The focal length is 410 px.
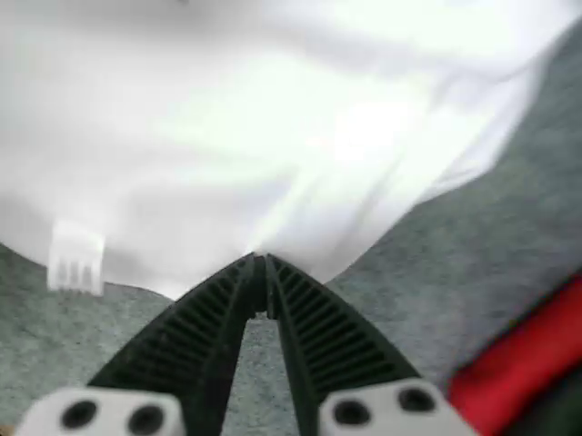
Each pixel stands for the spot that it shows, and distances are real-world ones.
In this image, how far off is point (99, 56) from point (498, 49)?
117mm

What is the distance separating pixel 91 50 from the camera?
4.97 inches

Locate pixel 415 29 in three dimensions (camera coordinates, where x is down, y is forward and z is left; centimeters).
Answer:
(-5.1, 11.5, -3.6)

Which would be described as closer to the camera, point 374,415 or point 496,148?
point 374,415

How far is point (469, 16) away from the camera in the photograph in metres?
0.113

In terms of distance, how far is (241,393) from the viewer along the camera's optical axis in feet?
0.656

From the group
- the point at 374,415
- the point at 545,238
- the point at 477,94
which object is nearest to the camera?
the point at 374,415

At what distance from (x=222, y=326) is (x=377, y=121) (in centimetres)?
7.7

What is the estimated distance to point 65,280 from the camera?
0.560ft

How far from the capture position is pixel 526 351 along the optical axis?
15.6 cm

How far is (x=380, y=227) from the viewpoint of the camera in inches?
5.82

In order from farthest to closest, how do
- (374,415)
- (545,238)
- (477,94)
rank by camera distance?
(545,238) → (477,94) → (374,415)

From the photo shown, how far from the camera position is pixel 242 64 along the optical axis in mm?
123

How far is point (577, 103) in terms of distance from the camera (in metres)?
0.128

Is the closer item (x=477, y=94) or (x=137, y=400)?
(x=137, y=400)

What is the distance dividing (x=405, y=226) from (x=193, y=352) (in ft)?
0.299

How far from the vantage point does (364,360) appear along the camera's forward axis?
0.295 ft

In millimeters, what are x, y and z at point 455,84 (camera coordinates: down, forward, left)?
(-38, 122, -50)

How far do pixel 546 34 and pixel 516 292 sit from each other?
0.309 ft

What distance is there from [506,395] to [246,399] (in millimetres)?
114

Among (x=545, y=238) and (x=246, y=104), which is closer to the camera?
(x=246, y=104)

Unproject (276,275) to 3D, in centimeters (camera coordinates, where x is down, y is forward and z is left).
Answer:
(1.9, 12.2, 0.3)

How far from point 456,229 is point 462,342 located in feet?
0.183
